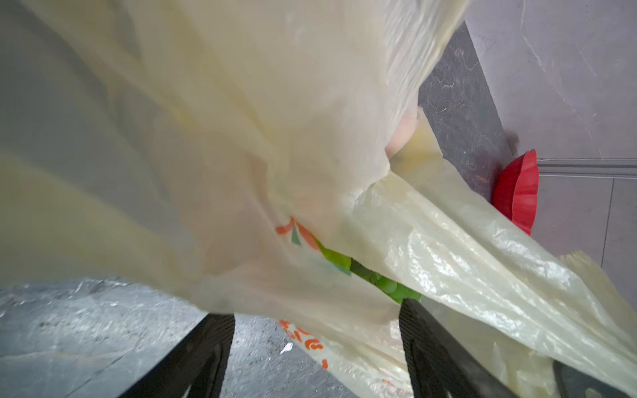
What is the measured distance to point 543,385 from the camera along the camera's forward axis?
0.474ft

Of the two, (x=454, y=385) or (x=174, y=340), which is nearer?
(x=454, y=385)

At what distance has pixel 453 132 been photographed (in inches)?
15.35

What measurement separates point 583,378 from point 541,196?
71.6 cm

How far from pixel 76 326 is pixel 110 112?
4.53 inches

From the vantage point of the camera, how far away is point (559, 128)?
0.54 metres

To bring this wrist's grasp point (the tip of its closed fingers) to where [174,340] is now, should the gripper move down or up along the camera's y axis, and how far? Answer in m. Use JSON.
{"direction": "down", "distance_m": 0.049}

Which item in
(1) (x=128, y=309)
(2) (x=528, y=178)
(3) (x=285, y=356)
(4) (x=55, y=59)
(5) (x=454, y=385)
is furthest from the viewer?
(2) (x=528, y=178)

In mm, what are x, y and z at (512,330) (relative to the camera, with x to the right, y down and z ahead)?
(125, 86, 144)

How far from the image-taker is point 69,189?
0.396 feet

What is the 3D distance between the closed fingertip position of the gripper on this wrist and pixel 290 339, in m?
0.15

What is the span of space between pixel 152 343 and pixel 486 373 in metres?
0.19

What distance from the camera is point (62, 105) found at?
0.12 metres

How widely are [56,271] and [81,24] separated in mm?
124

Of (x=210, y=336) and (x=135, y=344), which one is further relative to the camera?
(x=135, y=344)

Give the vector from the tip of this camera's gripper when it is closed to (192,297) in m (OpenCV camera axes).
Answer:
(-0.087, 0.020, 0.062)

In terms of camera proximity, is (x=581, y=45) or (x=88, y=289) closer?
(x=88, y=289)

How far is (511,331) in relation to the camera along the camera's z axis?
144mm

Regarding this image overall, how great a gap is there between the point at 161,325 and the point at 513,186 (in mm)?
647

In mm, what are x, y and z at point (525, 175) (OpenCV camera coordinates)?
(558, -34, 601)

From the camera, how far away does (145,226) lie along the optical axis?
13.8 centimetres

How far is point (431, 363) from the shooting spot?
0.233ft

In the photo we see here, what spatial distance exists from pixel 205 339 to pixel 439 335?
0.252 ft

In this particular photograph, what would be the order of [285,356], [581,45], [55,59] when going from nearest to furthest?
[55,59]
[285,356]
[581,45]

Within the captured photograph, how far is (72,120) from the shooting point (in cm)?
11.9

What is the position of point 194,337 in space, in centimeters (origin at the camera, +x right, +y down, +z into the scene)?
(-3.9, 4.4, 7.1)

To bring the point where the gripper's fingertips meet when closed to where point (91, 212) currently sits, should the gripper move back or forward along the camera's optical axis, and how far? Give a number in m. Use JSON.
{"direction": "forward", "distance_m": 0.032}
